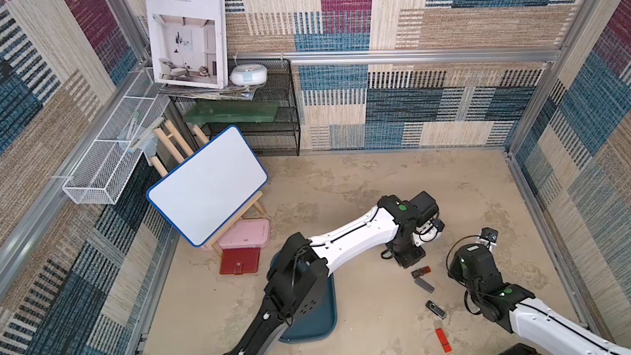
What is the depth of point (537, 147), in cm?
111.8
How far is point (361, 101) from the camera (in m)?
1.116
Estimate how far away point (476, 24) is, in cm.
91.2
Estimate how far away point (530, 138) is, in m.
1.166
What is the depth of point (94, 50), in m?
0.770
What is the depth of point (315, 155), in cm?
124.2
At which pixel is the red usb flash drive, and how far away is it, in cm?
(441, 337), 82.9 cm
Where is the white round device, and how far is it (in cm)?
(248, 74), 88.6 cm
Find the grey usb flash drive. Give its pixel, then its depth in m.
(418, 281), 0.912 m
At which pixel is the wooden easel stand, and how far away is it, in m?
(174, 152), 0.828 m
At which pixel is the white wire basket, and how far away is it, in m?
(99, 179), 0.709 m
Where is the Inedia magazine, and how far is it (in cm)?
(188, 1), 77.5 cm
